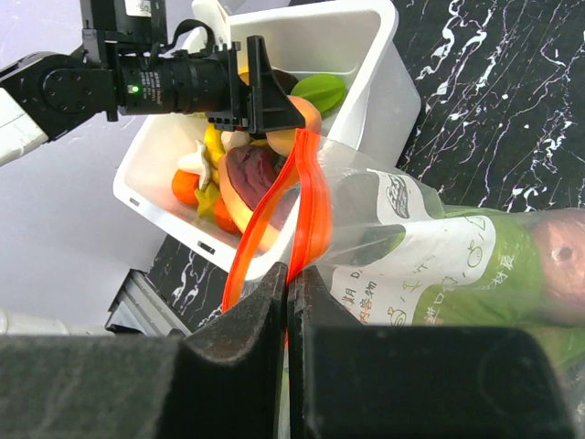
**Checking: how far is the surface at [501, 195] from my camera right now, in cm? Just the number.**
39.3

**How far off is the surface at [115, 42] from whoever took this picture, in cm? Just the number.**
36.2

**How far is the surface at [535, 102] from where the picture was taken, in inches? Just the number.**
15.9

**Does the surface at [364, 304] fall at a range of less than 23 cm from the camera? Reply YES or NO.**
YES

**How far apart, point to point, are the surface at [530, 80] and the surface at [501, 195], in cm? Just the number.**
13.5

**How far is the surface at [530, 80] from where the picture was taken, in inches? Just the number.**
16.3

